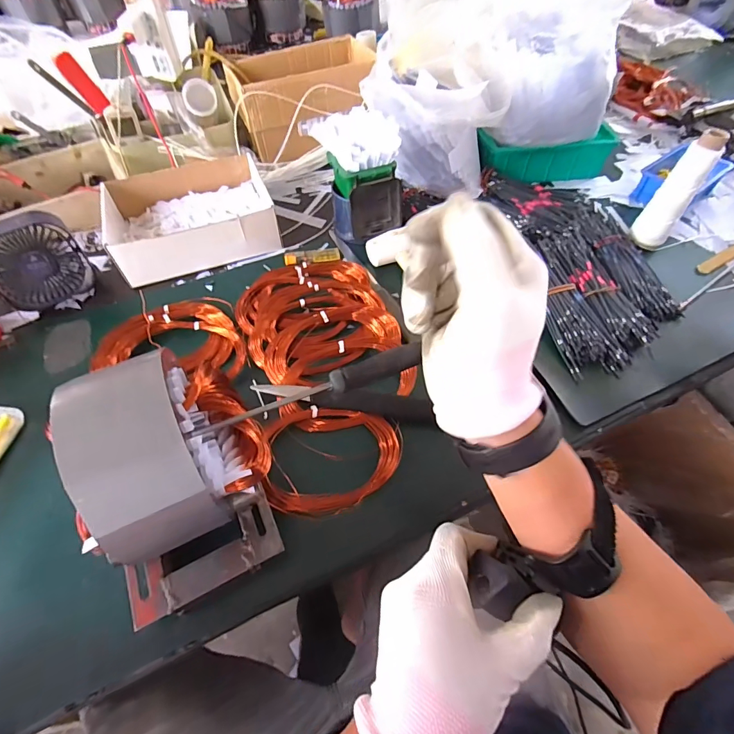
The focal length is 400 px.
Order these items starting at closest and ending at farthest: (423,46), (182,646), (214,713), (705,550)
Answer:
(182,646)
(214,713)
(423,46)
(705,550)

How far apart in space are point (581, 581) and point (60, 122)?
1140 millimetres

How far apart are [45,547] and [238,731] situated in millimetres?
296

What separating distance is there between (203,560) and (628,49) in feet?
5.326

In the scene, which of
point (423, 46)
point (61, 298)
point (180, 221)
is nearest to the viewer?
point (61, 298)

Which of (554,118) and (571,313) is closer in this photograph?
(571,313)

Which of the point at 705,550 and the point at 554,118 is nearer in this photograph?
the point at 554,118

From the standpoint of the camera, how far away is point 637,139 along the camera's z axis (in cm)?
85.7

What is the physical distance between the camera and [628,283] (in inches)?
22.37

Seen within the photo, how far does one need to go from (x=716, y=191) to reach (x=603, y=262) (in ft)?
1.295

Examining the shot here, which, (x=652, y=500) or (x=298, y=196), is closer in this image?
(x=298, y=196)

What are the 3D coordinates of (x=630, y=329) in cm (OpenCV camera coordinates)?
(34.4, -5.0, 52.4)

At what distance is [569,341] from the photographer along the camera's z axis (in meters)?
0.522

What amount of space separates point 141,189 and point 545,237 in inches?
25.79

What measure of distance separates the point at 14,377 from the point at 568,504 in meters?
0.627

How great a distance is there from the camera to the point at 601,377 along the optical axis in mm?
512

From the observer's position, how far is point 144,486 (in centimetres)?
26.5

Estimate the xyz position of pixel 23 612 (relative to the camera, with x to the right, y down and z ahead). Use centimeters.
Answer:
(-31.7, 22.6, 37.4)

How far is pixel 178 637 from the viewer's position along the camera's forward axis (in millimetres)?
362

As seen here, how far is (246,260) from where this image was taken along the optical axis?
0.636 metres

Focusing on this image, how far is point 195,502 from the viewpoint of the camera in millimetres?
272

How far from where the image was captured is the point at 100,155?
755 mm

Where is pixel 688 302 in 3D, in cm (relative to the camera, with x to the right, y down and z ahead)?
(46.3, -9.4, 57.6)
